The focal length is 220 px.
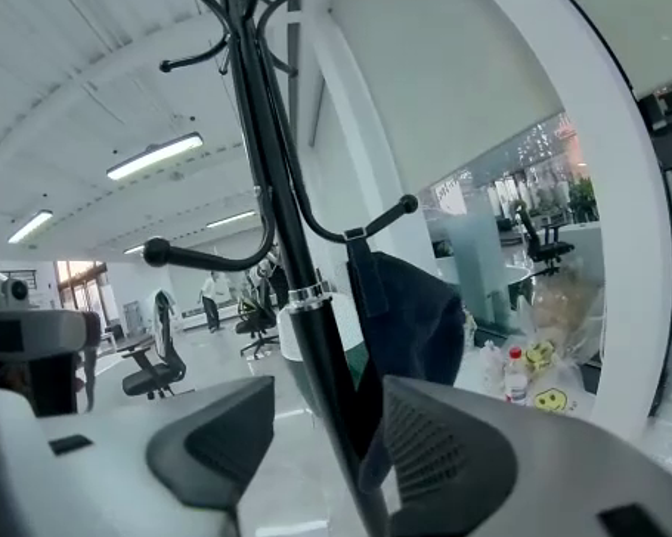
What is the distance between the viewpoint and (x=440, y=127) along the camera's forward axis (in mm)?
650

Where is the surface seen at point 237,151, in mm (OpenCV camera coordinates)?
(-1415, -1708, 2837)

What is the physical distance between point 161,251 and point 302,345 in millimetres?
174

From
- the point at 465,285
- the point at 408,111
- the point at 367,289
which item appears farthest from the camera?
the point at 465,285

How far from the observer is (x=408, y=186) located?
3.181 feet

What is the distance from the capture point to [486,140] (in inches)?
19.72

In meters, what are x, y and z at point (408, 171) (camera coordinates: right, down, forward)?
(0.325, -0.432, 0.934)

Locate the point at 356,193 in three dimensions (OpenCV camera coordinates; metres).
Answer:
(0.168, -0.600, 1.741)

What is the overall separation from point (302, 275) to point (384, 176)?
0.951 meters

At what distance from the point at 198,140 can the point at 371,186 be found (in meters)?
2.028

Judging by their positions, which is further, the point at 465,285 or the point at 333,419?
the point at 465,285

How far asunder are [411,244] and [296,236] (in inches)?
36.00

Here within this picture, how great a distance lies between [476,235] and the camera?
106.1 centimetres

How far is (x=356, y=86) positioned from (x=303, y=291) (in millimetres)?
1273

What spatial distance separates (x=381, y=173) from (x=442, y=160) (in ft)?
1.196

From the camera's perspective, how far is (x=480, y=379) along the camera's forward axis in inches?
28.28

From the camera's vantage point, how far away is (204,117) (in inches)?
78.44

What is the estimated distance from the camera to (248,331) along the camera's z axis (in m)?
2.903

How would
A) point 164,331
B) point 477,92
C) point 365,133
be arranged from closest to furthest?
point 477,92
point 365,133
point 164,331

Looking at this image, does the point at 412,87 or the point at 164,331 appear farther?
the point at 164,331

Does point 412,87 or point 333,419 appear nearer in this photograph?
point 333,419

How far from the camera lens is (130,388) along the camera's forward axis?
135.0 cm

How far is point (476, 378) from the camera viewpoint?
28.95 inches
